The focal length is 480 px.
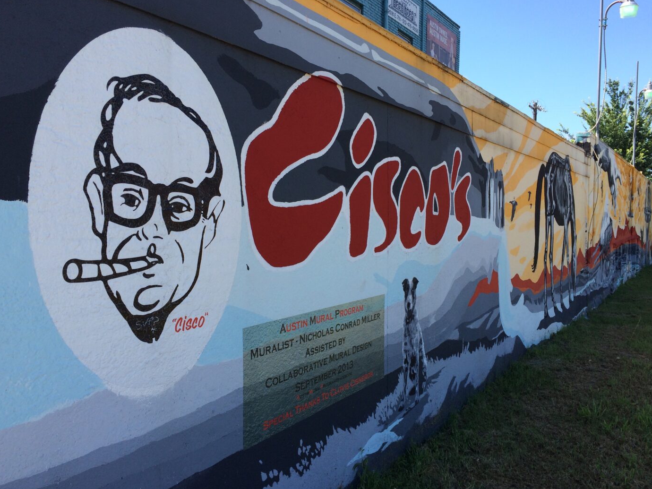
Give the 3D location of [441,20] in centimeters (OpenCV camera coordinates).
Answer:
(410, -799, 1705)

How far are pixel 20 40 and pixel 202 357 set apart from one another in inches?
56.2

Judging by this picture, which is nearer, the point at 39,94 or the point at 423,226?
the point at 39,94

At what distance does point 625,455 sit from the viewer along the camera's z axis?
12.8ft

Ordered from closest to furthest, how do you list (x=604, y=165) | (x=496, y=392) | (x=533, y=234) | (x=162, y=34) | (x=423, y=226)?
(x=162, y=34) → (x=423, y=226) → (x=496, y=392) → (x=533, y=234) → (x=604, y=165)

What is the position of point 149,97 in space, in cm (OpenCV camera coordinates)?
(-73, -61, 199)

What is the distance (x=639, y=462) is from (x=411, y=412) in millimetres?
1827

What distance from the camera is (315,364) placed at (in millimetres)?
2916

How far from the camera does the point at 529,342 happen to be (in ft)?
22.5

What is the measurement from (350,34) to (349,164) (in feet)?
2.80

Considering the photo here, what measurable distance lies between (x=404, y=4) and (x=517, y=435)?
13.8 meters

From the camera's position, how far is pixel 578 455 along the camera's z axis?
154 inches

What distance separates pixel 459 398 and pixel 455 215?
185cm

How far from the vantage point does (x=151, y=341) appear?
2.02m

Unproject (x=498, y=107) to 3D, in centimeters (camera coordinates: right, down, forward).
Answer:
(200, -158, 554)

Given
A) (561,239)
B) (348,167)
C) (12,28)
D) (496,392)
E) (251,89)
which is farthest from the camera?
(561,239)

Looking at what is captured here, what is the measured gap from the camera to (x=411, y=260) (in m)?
3.89

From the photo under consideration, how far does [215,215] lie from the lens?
2281mm

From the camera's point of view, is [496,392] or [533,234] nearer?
[496,392]

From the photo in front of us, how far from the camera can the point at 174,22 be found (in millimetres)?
2080

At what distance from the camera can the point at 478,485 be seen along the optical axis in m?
3.47

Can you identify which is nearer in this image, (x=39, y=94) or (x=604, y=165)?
(x=39, y=94)

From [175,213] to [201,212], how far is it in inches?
5.6
